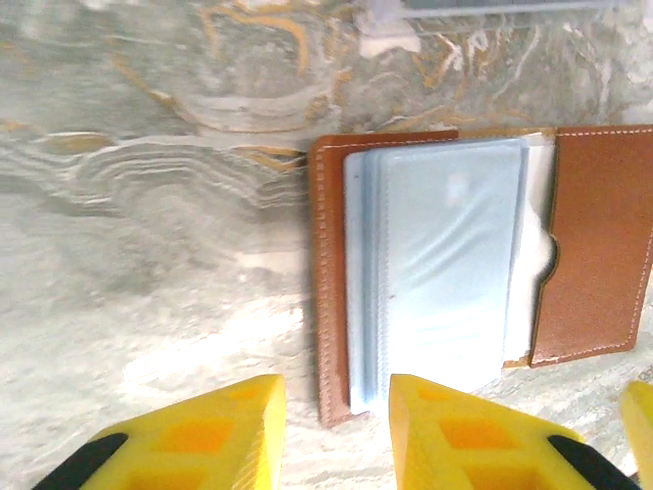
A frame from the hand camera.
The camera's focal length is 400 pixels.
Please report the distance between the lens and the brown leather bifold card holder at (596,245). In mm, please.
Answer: 169 millimeters, roughly.
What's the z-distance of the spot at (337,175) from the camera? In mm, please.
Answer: 121 millimeters from the camera.
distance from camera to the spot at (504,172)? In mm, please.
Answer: 137 millimeters or so.
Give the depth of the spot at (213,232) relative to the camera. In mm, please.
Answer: I'd estimate 119 millimeters.
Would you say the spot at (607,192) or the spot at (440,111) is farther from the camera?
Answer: The spot at (607,192), by depth.
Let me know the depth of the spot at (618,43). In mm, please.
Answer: About 162 millimeters.
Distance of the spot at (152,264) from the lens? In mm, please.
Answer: It's roughly 115 millimeters from the lens.
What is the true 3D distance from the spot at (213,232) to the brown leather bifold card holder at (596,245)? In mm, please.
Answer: Approximately 156 millimeters.
